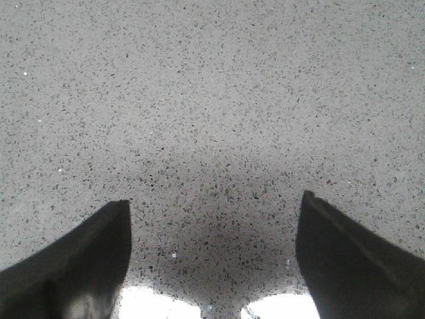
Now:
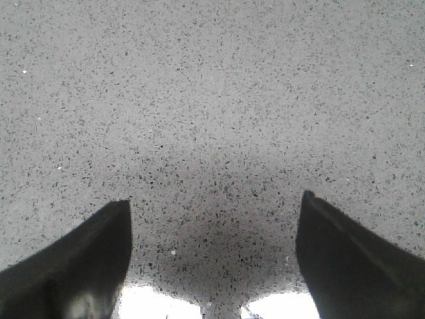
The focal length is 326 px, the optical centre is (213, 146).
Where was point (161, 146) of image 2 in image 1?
[162, 148]
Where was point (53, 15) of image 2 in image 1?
[54, 17]
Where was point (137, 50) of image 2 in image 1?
[138, 52]
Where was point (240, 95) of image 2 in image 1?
[240, 97]
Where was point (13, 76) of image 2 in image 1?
[14, 78]
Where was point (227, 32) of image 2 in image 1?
[228, 35]
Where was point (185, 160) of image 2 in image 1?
[186, 162]
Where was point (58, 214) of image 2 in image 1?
[58, 216]
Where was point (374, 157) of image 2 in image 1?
[375, 160]
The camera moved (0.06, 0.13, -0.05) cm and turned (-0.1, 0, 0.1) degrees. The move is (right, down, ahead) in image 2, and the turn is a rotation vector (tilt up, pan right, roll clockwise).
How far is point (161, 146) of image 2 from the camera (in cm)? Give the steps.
Match in image 1: (162, 148)
Lens distortion: small
Corrected for the turn = (162, 148) rotated by (0.1, 0, -0.1) degrees = (162, 148)
Shift in y = 148 - 146 = 2 px, too small to triangulate
Depth by eye ≈ 26.2 cm
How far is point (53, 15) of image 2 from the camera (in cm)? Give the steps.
Match in image 1: (54, 17)
Lens distortion: small
Corrected for the turn = (54, 17) rotated by (0.1, 0, -0.1) degrees = (54, 17)
Shift in y = 17 - 15 = 2 px, too small to triangulate
Depth by eye ≈ 30.0 cm
